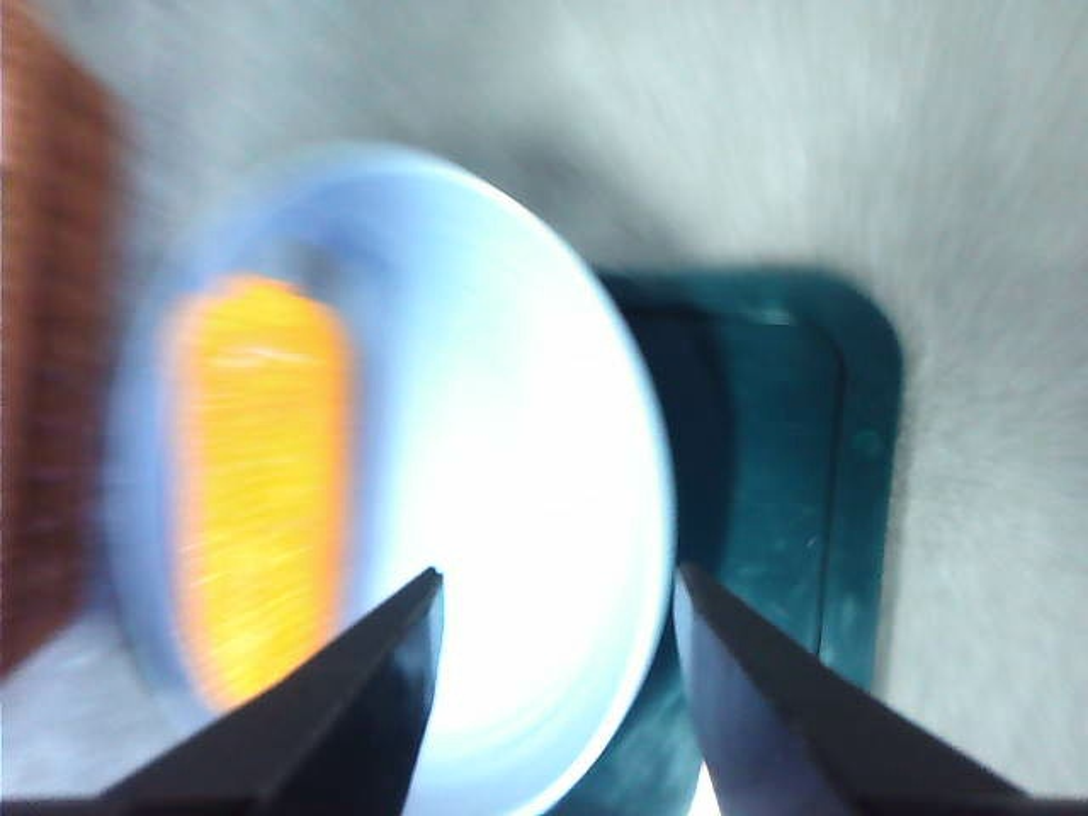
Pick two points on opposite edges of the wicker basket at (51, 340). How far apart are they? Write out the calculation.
Actual span ≈ 23.0 cm
Opposite edges: (61, 50), (61, 626)
Span in pixels = 626 - 50 = 576 px
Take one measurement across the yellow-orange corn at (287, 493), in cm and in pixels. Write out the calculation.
Actual span ≈ 4.9 cm
Opposite edges: (176, 491), (348, 495)
Span in pixels = √((348 - 176)² + (495 - 491)²) = 172 px
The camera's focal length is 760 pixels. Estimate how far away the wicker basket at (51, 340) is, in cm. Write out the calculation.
Distance from the camera = focal length · actual span / span in pixels = 760 · 23.0 / 576 = 30.3 cm
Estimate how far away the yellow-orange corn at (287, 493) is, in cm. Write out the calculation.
Distance from the camera = focal length · actual span / span in pixels = 760 · 4.9 / 172 = 21.7 cm
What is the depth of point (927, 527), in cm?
17.8
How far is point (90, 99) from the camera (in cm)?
31.4
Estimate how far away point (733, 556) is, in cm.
19.6
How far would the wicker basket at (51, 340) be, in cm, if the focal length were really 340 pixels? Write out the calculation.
Distance from the camera = focal length · actual span / span in pixels = 340 · 23.0 / 576 = 13.6 cm
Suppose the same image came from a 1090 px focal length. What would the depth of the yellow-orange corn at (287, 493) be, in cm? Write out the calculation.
Distance from the camera = focal length · actual span / span in pixels = 1090 · 4.9 / 172 = 31.1 cm
